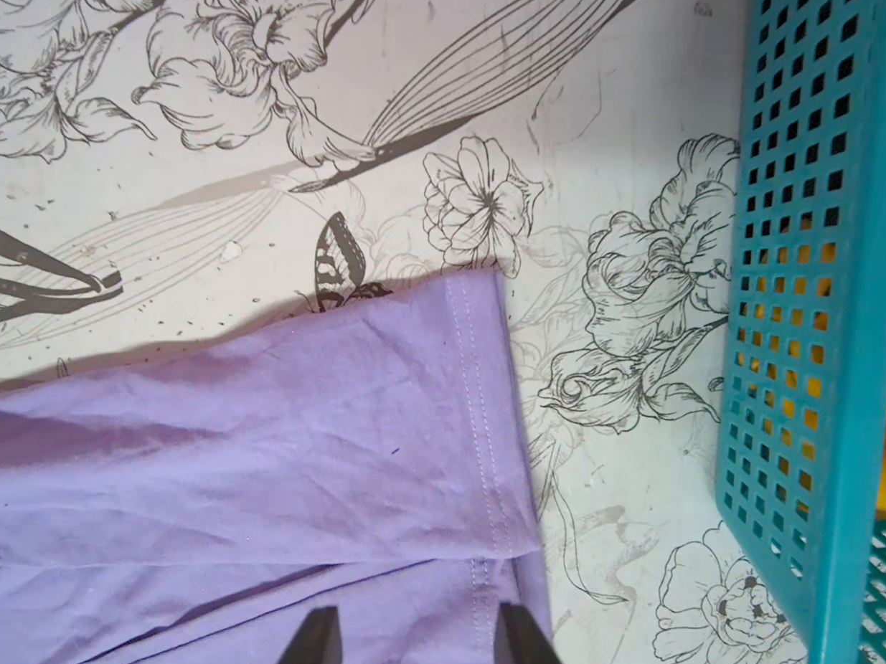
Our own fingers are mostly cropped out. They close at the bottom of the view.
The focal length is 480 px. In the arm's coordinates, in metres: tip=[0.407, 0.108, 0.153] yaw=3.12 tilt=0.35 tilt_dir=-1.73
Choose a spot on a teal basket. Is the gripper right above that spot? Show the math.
Teal basket: pixel (821, 311)
Going straight down, the gripper lands at: (406, 436)
Offset right in the image ≈ 0.136 m
Offset up in the image ≈ 0.059 m
Image right, in the arm's axes = (cos(yaw), sin(yaw)) = (cos(3.12), sin(3.12)) = (-1.000, 0.022)
Image up, in the arm's axes = (-sin(yaw), cos(yaw)) = (-0.022, -1.000)
Move = offset right × image right + offset up × image up = 0.136 × (-1.000, 0.022) + 0.059 × (-0.022, -1.000) = (-0.137, -0.056) m
Goal = tip + move = (0.407, 0.108) + (-0.137, -0.056) = (0.270, 0.052) m
Distance to move = √((-0.137)² + (-0.056)²) = 0.148 m
Lined up (within 0.02 m)? 0.148 ≥ 0.02, so no
